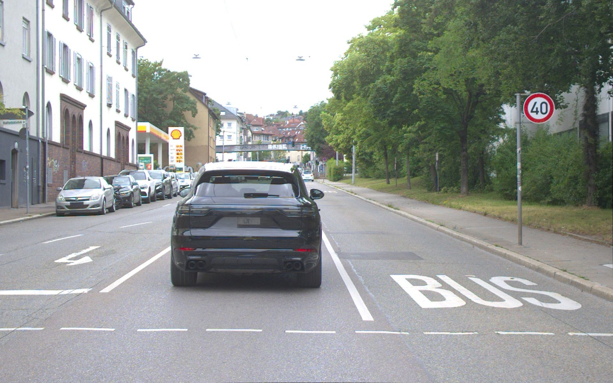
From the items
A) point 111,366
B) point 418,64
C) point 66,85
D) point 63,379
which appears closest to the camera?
point 63,379

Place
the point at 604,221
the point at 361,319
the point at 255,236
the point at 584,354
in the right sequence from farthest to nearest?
the point at 604,221, the point at 255,236, the point at 361,319, the point at 584,354

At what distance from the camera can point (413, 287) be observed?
1518 cm

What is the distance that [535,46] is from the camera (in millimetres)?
24687

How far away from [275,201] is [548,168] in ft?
83.1

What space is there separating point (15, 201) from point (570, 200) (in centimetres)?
2065

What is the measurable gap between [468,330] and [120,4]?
55055 mm

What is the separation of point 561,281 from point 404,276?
7.62 feet

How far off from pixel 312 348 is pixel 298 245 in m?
3.52

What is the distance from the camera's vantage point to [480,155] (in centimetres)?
4632

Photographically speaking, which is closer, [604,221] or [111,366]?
[111,366]

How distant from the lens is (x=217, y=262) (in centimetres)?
1328

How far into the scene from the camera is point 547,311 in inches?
503

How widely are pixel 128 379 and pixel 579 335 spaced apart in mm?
4854

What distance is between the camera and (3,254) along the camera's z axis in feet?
68.2

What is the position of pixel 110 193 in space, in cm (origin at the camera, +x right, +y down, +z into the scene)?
(-692, 22, 3902)

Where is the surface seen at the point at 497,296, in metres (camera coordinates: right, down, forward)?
(2.50, 1.40, 14.17)

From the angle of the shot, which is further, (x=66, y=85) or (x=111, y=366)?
(x=66, y=85)

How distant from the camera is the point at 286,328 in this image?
10945mm

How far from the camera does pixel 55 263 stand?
1862cm

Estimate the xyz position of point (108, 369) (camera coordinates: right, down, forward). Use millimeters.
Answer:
(-1558, 1431, 8680)

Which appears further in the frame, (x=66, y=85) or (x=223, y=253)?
(x=66, y=85)

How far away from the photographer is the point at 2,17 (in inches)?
1588
